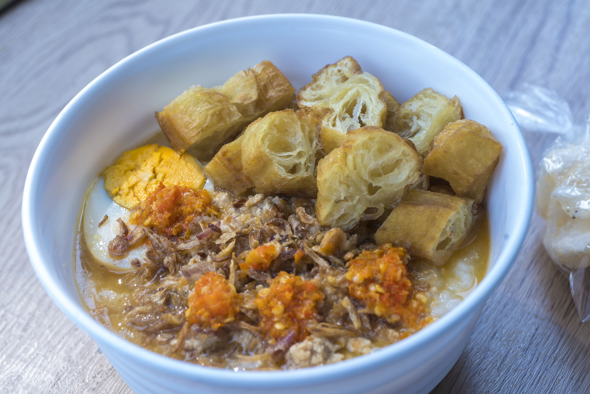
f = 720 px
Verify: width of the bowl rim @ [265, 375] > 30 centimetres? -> No
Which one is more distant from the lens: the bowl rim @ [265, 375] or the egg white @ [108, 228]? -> The egg white
